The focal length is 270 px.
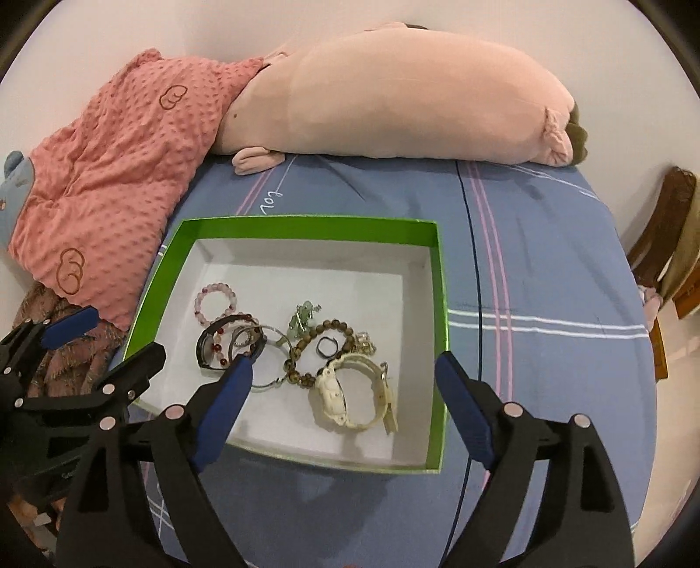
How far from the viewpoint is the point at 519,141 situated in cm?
30.3

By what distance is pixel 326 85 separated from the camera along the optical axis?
1.053ft

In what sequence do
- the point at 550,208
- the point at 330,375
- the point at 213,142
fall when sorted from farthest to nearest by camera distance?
the point at 213,142
the point at 550,208
the point at 330,375

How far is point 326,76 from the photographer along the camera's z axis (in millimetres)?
317

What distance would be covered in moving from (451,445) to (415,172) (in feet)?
1.211

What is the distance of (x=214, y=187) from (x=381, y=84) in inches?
12.62

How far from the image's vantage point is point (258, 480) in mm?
191

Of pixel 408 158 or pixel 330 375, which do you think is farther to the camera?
pixel 408 158

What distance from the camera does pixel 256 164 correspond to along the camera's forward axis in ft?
1.319

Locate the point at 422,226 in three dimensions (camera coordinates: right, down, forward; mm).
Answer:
(71, -54, 237)

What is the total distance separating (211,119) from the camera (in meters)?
0.358

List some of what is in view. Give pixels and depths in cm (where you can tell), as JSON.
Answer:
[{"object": "cream watch", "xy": [350, 393]}, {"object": "green box", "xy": [439, 306], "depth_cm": 20.3}, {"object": "brown bead bracelet", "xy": [348, 332]}, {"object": "pink bead bracelet", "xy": [216, 302]}, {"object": "black band", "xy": [204, 344]}]

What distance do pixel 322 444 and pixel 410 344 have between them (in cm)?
12.4

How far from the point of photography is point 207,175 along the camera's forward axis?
0.429 metres

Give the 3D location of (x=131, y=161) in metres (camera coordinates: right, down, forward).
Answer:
(-0.335, -0.194, 0.286)

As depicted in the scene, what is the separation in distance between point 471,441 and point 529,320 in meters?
0.239

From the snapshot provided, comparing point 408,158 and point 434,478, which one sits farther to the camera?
point 408,158

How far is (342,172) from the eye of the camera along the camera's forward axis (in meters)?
0.385
